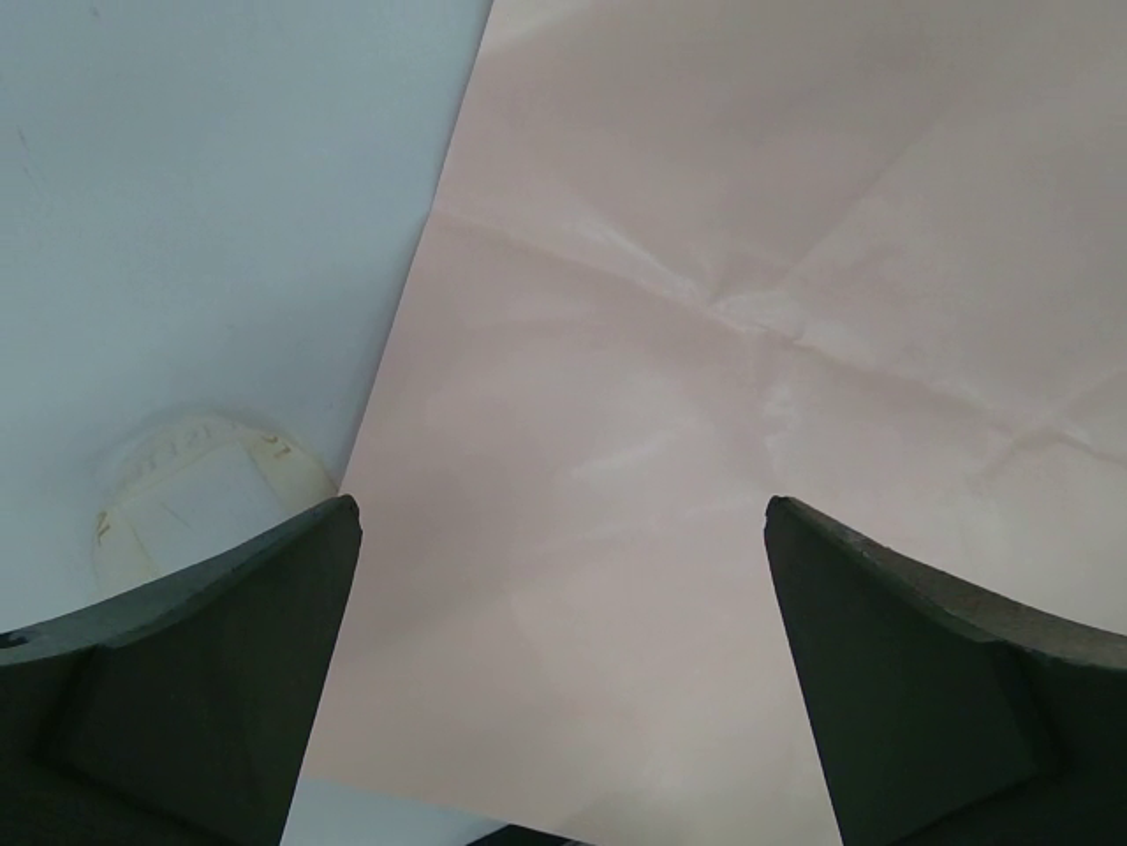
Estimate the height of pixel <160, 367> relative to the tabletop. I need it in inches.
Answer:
roughly 0.0 in
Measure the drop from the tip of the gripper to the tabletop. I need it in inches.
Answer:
roughly 6.9 in
